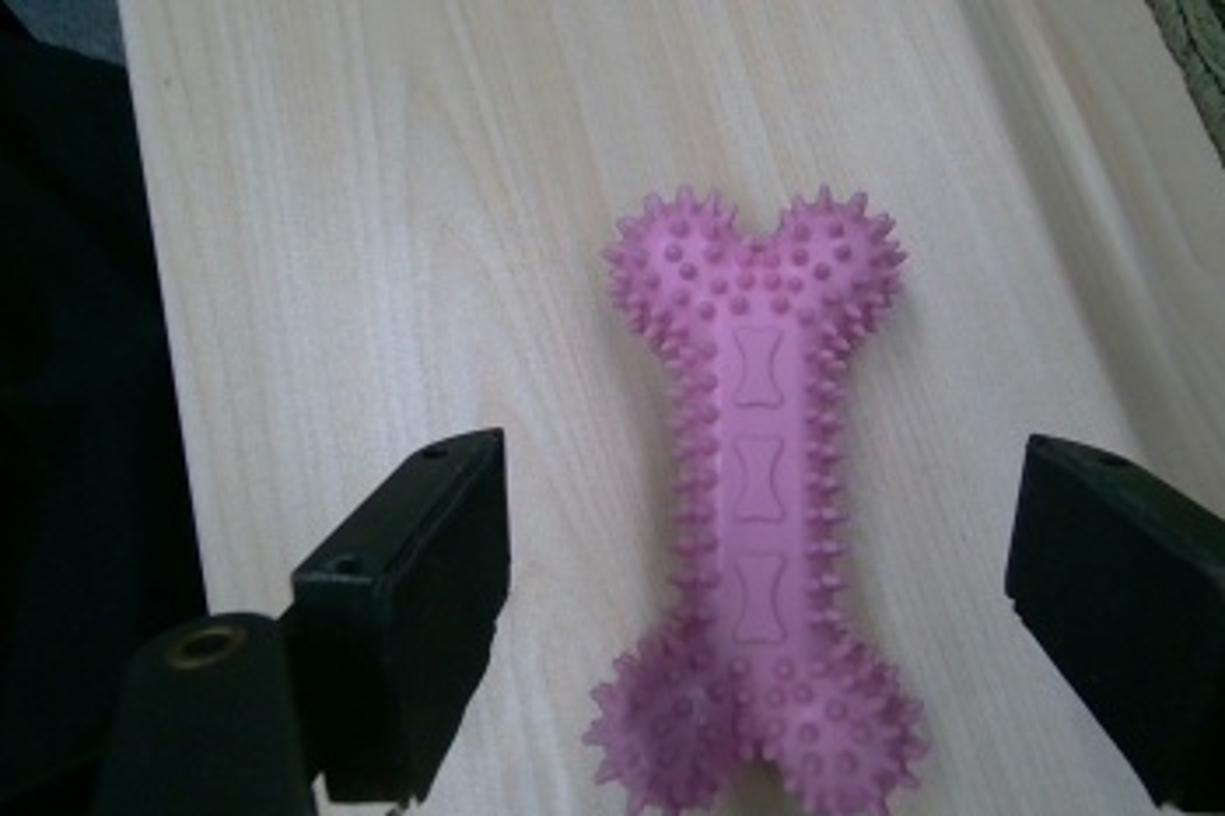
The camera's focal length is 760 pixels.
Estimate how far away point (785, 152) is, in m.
0.18
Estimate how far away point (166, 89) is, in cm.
19.1
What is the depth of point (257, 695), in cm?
5.8
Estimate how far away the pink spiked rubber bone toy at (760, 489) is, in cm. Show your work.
Physical size ≈ 9.6 cm
Edge pixels: (755, 756), (766, 238)
Size in the image = √((766 − 755)² + (756 − 238)²) = 518 px
Depth = focal length × physical size / size in the image = 760 × 9.6 / 518 = 14.1 cm
